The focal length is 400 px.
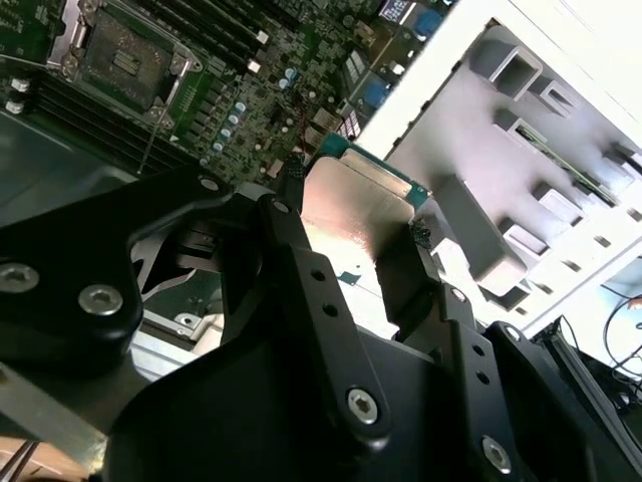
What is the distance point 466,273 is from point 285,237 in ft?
1.285

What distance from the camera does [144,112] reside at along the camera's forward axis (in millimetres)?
332

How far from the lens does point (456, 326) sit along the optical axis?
0.322 feet

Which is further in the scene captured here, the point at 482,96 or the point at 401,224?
the point at 482,96

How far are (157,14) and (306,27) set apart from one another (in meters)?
0.111

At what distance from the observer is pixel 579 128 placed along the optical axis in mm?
358

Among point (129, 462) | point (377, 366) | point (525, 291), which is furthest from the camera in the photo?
point (525, 291)

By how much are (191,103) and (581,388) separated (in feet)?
4.524

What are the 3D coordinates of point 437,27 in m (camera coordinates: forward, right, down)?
(0.170, 0.051, -0.091)

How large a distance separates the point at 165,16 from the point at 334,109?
145mm

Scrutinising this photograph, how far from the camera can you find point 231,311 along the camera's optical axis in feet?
0.333

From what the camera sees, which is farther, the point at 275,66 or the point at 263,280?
the point at 275,66

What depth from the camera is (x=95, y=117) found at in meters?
0.334

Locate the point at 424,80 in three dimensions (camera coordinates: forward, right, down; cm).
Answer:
(18.1, 4.8, -7.2)

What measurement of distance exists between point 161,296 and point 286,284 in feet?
0.701

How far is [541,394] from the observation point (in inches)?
3.67

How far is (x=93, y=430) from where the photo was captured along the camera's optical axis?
0.185 feet

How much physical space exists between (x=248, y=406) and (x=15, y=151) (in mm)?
349

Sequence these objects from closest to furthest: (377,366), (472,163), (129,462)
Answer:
(129,462) < (377,366) < (472,163)

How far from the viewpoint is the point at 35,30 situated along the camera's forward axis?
30.0cm

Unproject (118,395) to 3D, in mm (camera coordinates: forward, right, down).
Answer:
(62, -31, 24)

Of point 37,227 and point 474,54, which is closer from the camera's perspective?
point 37,227

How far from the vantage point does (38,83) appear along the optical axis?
0.316m
